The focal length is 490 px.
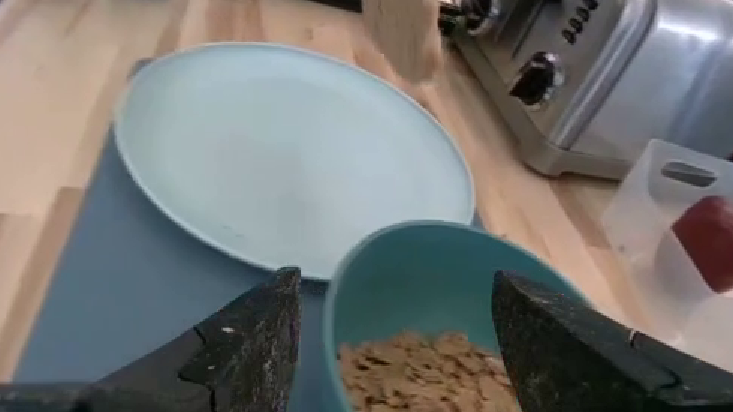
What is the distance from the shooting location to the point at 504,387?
0.806ft

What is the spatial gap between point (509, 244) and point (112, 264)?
21.5 cm

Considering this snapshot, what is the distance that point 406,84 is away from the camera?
53.7cm

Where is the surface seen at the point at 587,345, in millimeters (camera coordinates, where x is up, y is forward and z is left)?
(-20, 71, -32)

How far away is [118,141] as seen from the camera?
0.303 metres

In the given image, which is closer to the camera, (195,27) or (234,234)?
(234,234)

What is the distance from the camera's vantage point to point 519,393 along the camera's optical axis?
3.68 inches

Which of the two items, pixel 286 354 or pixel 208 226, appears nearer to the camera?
pixel 286 354

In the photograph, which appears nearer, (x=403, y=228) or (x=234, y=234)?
(x=403, y=228)

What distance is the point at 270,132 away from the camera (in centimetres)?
38.5

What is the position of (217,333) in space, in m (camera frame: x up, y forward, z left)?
(-0.019, 0.073, 0.023)

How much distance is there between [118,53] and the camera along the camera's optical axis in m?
0.409

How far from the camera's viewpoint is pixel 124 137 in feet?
1.020

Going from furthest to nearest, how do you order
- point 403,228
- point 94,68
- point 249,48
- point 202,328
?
1. point 249,48
2. point 94,68
3. point 403,228
4. point 202,328

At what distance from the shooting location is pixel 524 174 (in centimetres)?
47.7

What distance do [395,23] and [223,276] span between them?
171 millimetres

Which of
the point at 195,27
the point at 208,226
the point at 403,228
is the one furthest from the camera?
the point at 195,27

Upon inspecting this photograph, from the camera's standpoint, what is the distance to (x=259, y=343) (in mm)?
74

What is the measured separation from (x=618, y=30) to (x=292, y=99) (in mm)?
278

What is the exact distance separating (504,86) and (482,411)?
0.389 m

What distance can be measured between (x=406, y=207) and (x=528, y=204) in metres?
0.138

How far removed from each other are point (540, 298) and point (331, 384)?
10.7 cm

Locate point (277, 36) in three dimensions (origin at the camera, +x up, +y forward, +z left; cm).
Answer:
(18.2, 52.3, 9.6)
